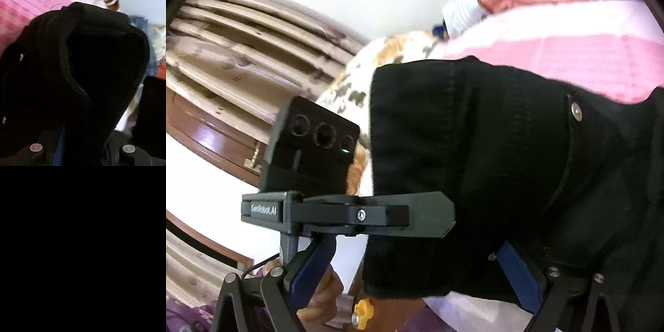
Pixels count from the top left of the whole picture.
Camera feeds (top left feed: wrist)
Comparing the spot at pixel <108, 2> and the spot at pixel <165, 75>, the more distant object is the spot at pixel <165, 75>.
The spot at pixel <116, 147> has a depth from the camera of 0.085 meters.
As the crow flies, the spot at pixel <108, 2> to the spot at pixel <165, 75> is 0.891 meters.
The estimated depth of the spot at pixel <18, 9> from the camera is 0.232 meters.
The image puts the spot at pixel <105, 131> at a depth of 0.094 meters.
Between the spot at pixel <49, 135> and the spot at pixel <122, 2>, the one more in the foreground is the spot at pixel <49, 135>.
